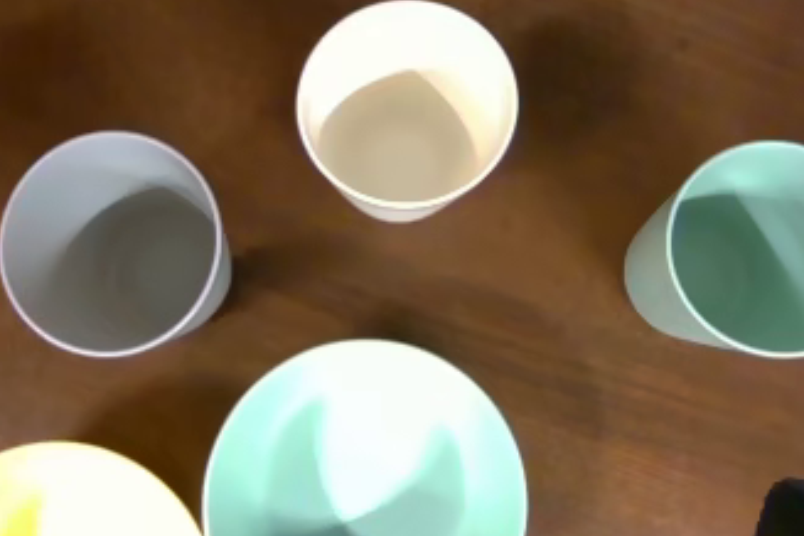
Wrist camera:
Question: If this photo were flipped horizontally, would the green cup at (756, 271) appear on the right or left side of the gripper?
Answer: Left

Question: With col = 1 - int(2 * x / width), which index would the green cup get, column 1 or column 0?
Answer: Column 0

